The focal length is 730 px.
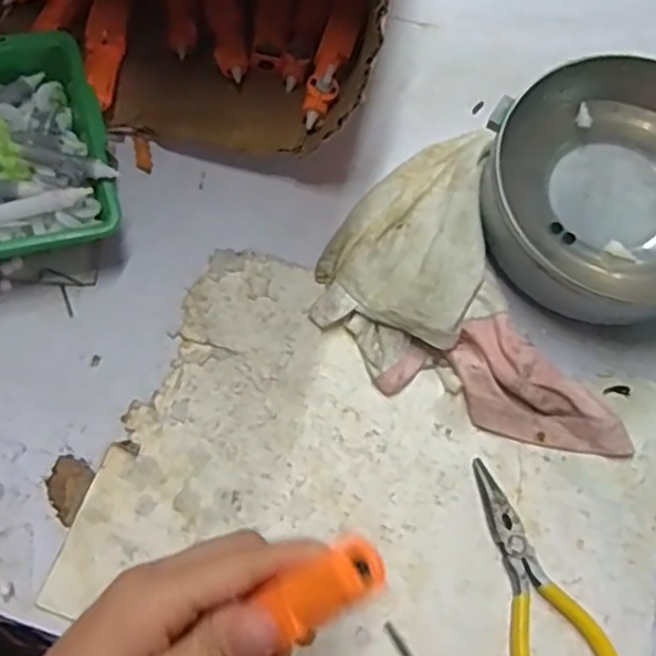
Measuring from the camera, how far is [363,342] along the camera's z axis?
40.1cm

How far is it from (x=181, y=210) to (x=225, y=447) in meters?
0.146

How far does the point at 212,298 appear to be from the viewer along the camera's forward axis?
15.92 inches

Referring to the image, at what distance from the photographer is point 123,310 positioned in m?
0.396

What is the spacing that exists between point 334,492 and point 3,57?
292 millimetres

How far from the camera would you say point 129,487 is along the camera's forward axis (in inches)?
14.02

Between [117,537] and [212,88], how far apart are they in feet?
0.880

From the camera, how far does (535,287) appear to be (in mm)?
420

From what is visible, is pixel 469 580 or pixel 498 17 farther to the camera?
pixel 498 17

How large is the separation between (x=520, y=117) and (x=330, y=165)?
4.60 inches

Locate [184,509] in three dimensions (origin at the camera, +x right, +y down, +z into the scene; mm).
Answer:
(-69, 87, 357)

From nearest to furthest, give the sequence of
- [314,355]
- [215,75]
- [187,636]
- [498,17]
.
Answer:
[187,636]
[314,355]
[215,75]
[498,17]

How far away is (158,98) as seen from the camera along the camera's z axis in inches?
17.70

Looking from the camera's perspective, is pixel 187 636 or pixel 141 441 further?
pixel 141 441

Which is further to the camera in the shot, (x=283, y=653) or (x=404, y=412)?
(x=404, y=412)

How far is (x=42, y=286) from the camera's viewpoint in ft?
1.296

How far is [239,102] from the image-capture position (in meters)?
0.445

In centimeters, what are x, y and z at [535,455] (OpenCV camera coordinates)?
(10.8, 6.7, 39.0)

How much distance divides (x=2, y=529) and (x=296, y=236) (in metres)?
0.217

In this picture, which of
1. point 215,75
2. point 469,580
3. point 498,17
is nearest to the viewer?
point 469,580

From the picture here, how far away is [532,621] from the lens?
354 mm

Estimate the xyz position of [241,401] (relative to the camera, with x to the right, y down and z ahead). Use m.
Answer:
(-0.045, 0.038, 0.382)

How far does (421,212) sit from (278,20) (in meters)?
0.160
